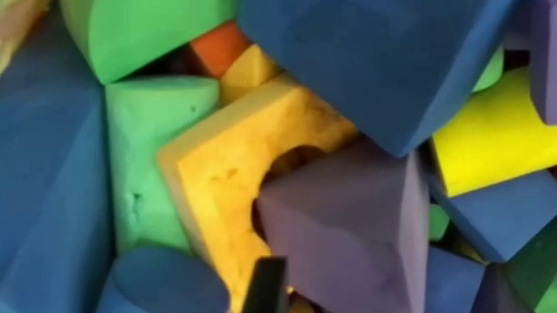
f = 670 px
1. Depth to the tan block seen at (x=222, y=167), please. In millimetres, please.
213
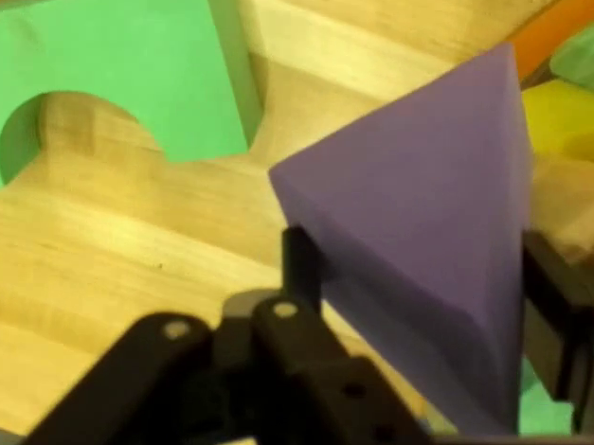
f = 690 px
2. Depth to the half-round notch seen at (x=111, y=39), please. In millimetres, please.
267
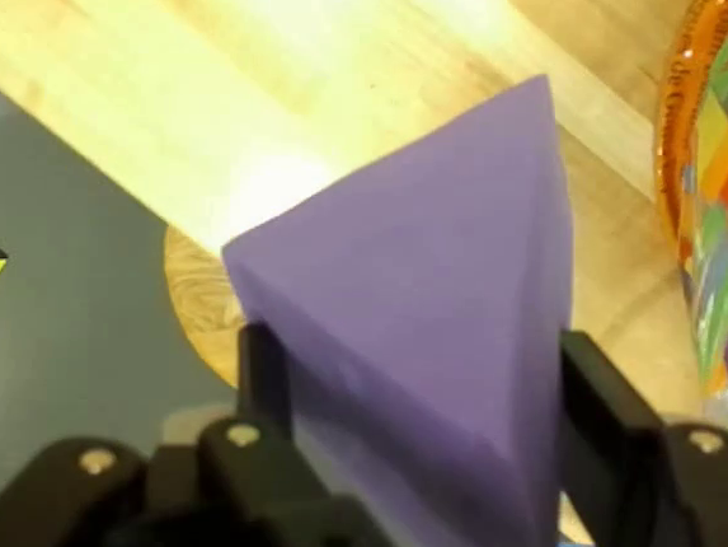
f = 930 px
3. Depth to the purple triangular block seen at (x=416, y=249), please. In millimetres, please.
160
